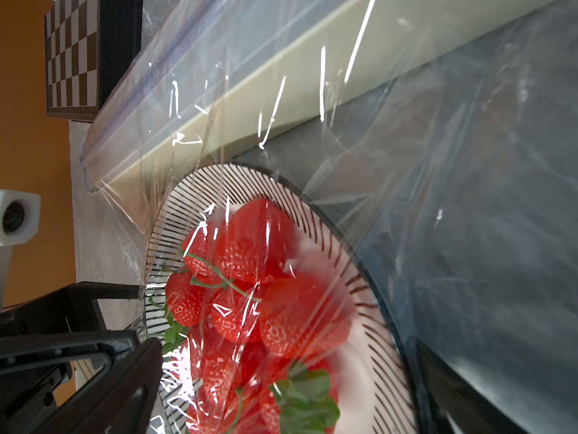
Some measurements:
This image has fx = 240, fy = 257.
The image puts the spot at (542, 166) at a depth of 0.088 m.
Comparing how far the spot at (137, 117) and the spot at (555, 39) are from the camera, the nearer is the spot at (555, 39).
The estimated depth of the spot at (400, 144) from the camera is 0.114 m.
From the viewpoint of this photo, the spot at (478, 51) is 0.095 m away.
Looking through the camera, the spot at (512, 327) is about 0.095 m away.
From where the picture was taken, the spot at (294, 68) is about 0.092 m away.
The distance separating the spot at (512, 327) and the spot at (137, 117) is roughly 0.200 m.
